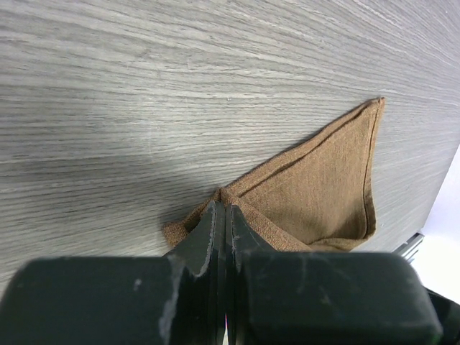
How far past the fingertips, in the pointing direction, is the tan-brown napkin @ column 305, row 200? I need it in mm. Leave out the unit.
50
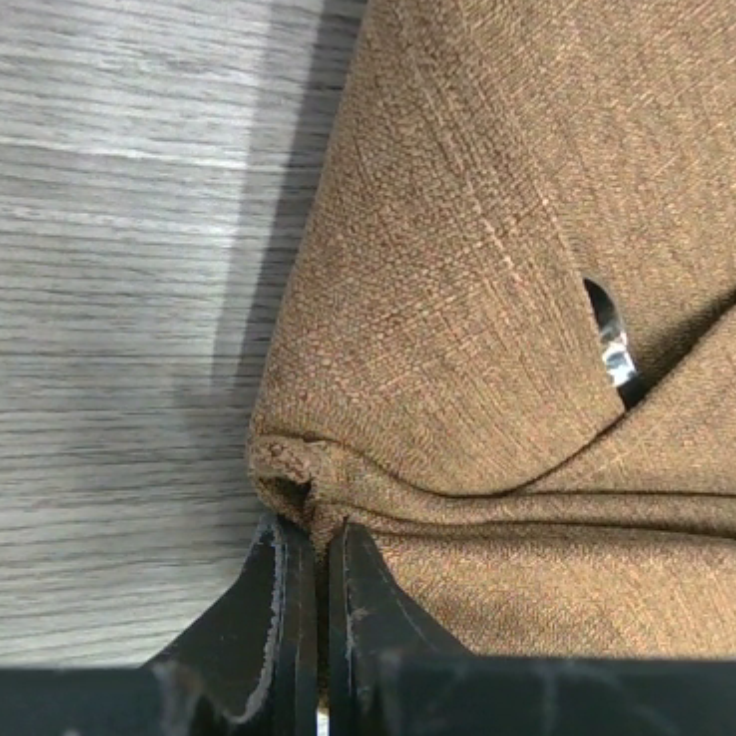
How far past the fingertips, in the pointing direction, is the cloth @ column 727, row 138? I need it in mm. Leave out the unit.
78
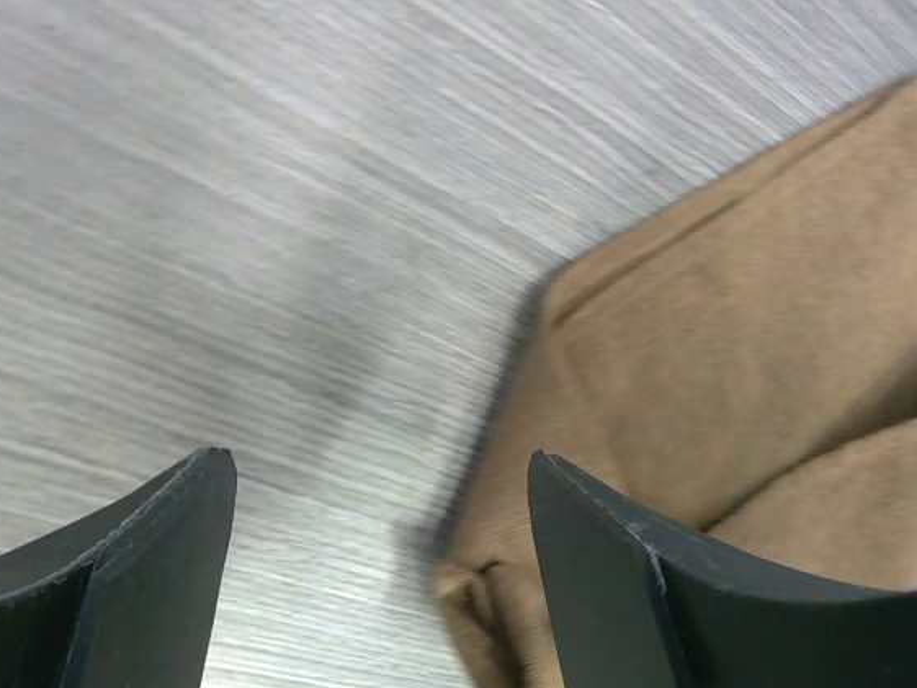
How far past the fingertips, in the pointing direction, is the tan-brown napkin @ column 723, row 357? I need it in mm. Leave out the unit.
82
